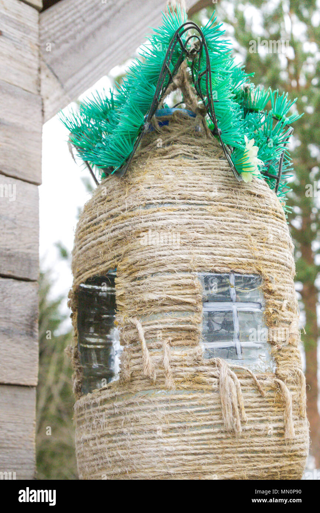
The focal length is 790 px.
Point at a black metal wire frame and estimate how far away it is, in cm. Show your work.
Location: (197, 80)
Endpoints: (175, 32), (238, 180)
Apparent size = sqrt((238 - 175)**2 + (180 - 32)**2) = 161 px
True size ~ 11.5 cm
Distance from the camera = focal length * true size / apparent size = 790 * 11.5 / 161 = 56.4 cm
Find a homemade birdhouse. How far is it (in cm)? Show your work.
Location: (187, 274)
Endpoints: (180, 15), (190, 475)
Apparent size = sqrt((190 - 180)**2 + (475 - 15)**2) = 460 px
True size ~ 32.9 cm
Distance from the camera = focal length * true size / apparent size = 790 * 32.9 / 460 = 56.5 cm
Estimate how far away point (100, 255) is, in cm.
58.9
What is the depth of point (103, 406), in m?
0.568
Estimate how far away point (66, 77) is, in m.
0.562
